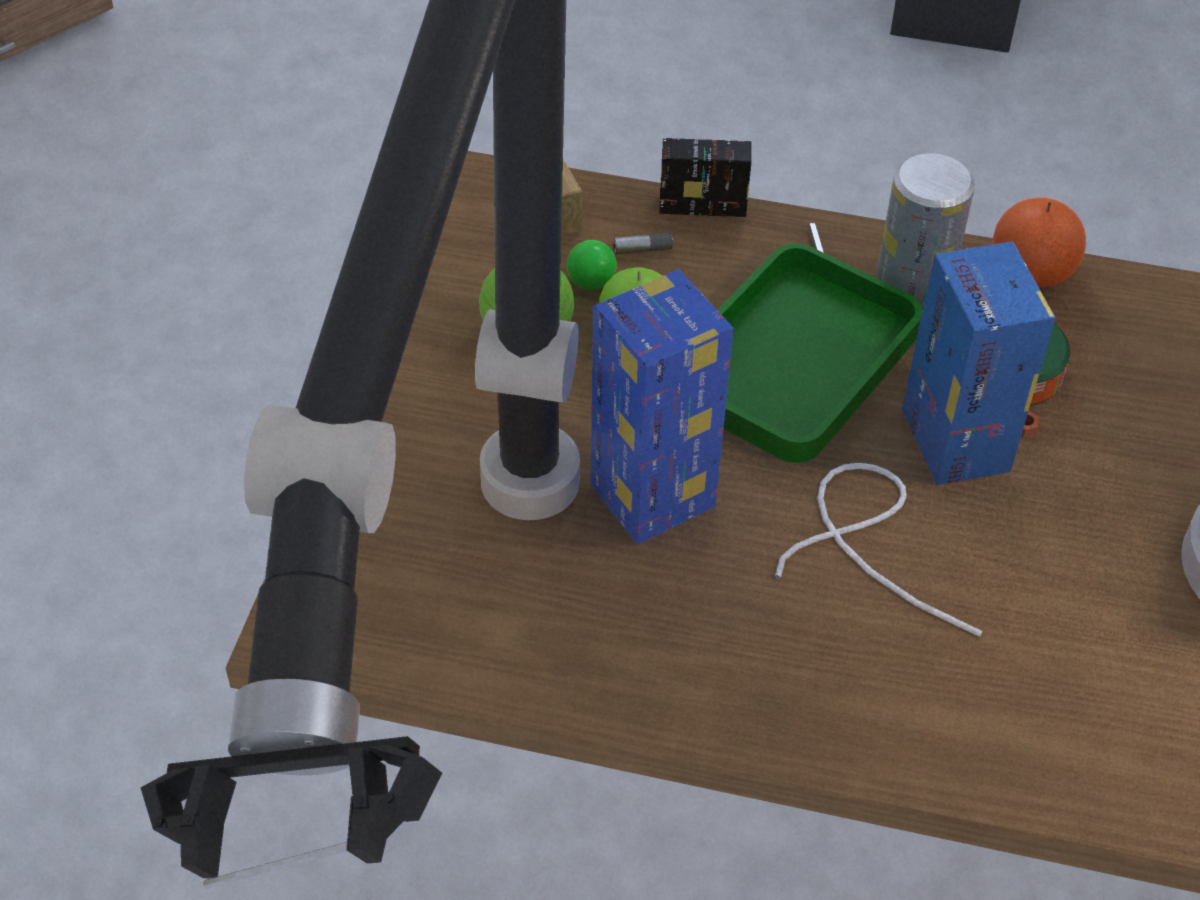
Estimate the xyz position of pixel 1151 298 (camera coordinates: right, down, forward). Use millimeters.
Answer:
(476, -131, 1573)

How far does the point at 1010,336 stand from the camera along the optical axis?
131.6 cm

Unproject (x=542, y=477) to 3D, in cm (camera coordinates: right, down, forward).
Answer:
(-4.4, 2.1, 138.9)

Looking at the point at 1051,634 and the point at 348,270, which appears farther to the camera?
the point at 1051,634

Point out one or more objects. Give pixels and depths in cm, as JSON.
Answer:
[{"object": "can", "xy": [923, 219], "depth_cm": 148.2}, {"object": "ball", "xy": [591, 265], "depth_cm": 153.8}]

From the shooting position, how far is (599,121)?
2854 millimetres

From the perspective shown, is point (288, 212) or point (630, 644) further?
point (288, 212)

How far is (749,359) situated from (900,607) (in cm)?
26.8

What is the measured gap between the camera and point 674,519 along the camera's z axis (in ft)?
4.582

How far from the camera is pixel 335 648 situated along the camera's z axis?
88.5cm

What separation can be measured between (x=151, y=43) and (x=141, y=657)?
3.955ft

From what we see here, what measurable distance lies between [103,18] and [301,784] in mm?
1507

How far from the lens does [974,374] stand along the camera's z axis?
4.394 ft

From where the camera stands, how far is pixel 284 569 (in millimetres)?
902

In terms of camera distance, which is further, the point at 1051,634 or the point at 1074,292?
the point at 1074,292

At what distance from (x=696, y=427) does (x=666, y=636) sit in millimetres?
155

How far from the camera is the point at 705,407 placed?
131.5 centimetres

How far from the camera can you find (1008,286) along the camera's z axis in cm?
133.1
